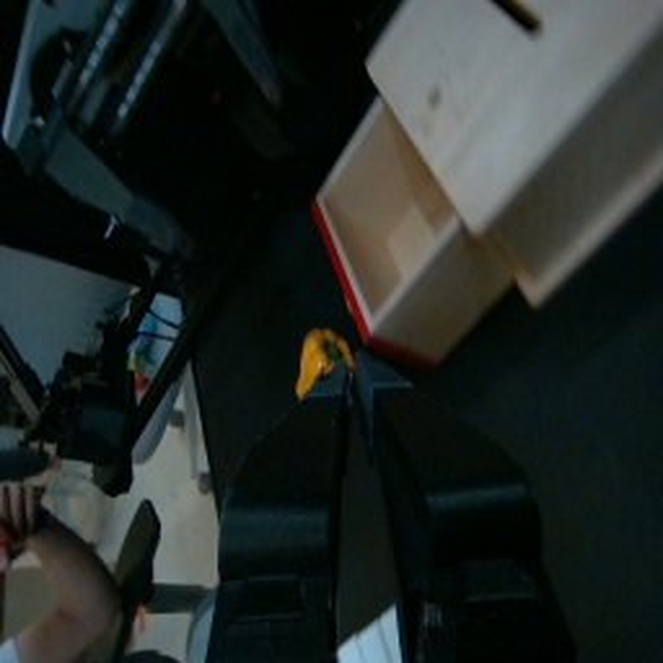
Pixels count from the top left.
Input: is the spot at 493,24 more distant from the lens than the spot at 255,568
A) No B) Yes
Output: B
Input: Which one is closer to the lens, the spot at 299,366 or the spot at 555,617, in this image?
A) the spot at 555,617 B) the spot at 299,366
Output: A
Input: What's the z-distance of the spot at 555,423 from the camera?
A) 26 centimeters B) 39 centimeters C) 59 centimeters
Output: A
